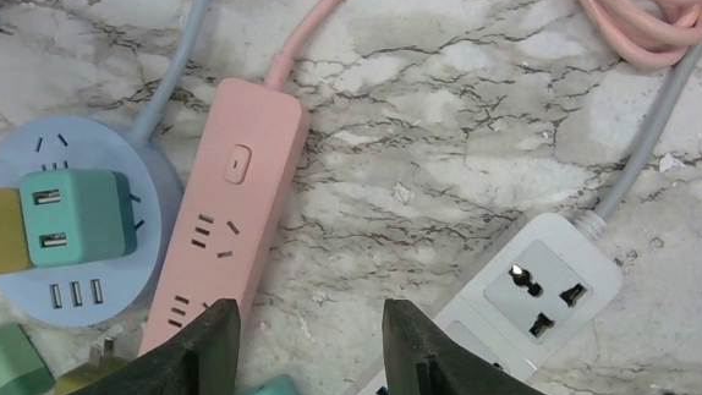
Operator: For my lab report, what is the width of the teal plug at pixel (78, 217)? No need to be exact.
Robot: approximately 2 in
Operator: Along the viewing direction, how far away is the pink power strip at pixel (258, 124)? No need to be exact.
Robot: approximately 10 in
